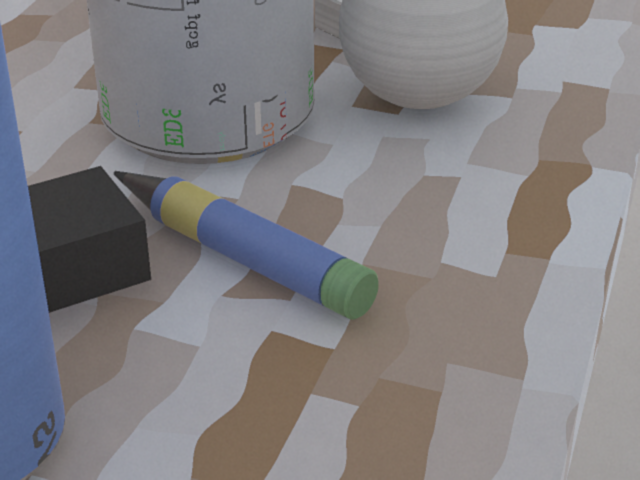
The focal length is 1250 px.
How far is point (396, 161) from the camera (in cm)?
43.8
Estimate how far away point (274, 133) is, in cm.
43.4
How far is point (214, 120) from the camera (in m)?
0.421
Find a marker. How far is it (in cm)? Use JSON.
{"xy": [257, 243], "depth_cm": 37.3}
